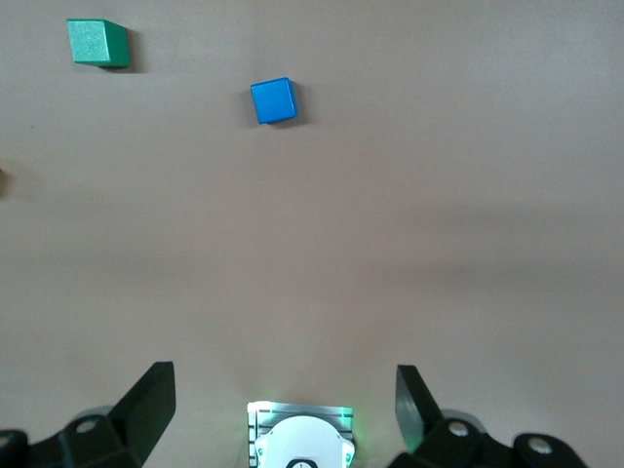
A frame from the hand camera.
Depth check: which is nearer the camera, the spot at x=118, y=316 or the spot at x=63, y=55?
spot at x=63, y=55
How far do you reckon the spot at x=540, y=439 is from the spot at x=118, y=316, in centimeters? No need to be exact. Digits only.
69
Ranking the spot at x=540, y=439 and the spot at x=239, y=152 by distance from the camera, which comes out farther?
spot at x=239, y=152
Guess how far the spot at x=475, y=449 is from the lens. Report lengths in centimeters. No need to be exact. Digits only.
10
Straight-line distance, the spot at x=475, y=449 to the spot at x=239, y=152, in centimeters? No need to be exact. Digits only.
51
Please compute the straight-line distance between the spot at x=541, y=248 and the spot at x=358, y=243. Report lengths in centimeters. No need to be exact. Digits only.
28
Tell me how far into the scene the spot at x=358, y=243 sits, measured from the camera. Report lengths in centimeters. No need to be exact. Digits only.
59
